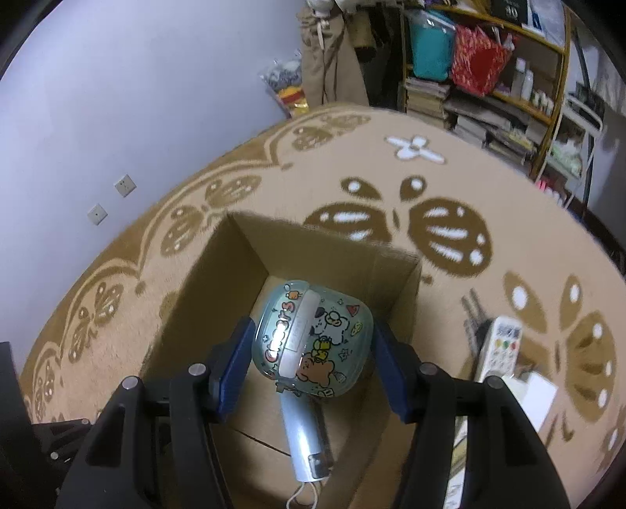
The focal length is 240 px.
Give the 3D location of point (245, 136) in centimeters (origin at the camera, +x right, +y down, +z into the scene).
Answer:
(-34.6, -64.1, 109.9)

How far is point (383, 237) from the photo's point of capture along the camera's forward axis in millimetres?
264

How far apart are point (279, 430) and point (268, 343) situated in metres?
0.14

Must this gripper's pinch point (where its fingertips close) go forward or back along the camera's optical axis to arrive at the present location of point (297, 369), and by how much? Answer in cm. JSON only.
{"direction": "back", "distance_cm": 3.3}

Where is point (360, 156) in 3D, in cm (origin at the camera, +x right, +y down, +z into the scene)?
(7.6, -16.3, 34.9)

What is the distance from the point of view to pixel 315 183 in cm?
32.7

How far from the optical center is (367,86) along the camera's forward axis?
0.90m

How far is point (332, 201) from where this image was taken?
301mm

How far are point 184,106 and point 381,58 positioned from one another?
929 millimetres

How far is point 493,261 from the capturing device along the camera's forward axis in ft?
0.73

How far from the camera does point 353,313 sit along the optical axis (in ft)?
0.35

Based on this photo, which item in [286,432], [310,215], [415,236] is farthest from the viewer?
[310,215]

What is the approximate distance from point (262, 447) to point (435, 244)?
278 mm

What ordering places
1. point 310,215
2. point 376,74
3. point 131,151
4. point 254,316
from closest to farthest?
point 254,316 < point 310,215 < point 131,151 < point 376,74

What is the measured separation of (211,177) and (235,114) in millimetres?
824

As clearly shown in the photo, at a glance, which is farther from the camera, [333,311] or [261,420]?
[261,420]

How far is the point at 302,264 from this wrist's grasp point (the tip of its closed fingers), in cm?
8.1

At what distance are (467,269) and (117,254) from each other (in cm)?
55.4

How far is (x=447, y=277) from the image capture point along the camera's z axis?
0.23 m

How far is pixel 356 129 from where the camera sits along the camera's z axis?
407mm

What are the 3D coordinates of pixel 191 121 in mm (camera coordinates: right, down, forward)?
(-555, -639, 872)

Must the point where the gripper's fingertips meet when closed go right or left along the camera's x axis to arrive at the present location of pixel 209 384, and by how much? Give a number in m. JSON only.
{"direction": "left", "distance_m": 0.035}

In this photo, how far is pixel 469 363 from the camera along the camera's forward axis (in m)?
0.18

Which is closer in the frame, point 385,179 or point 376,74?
point 385,179

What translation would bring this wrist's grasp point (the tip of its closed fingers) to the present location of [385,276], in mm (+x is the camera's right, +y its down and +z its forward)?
(51, -25, 36)

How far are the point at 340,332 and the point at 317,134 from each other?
0.42m

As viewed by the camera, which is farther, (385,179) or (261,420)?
(385,179)
